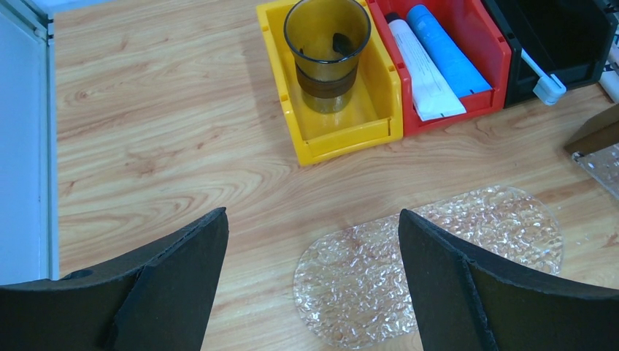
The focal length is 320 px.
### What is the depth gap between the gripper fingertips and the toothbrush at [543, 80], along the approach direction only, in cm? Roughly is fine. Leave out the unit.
22

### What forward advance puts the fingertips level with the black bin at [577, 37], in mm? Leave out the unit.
279

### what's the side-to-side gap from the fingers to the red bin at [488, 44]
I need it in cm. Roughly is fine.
right: 19

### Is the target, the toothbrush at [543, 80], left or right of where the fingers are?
right

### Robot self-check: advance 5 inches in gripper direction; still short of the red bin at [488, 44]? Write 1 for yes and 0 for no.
1

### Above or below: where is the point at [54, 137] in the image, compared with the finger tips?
above

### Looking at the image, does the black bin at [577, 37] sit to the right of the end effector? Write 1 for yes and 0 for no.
1

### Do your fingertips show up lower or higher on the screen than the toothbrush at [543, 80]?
lower

